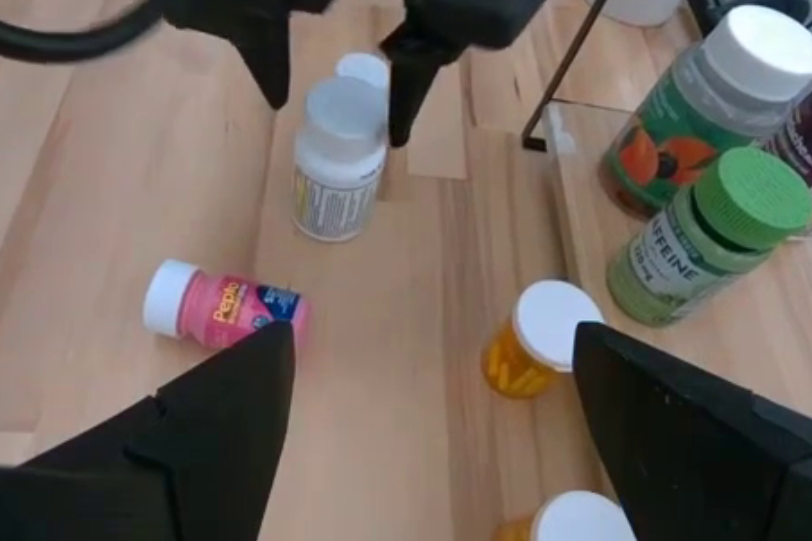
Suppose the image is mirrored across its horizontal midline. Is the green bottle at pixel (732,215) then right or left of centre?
Right
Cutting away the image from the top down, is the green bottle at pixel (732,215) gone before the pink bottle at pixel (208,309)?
Yes
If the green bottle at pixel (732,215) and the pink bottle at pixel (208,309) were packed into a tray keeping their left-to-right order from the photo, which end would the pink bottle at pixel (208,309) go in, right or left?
Left
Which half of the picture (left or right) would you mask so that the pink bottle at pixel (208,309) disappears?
Left
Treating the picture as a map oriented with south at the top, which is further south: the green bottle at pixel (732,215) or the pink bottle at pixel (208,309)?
The green bottle
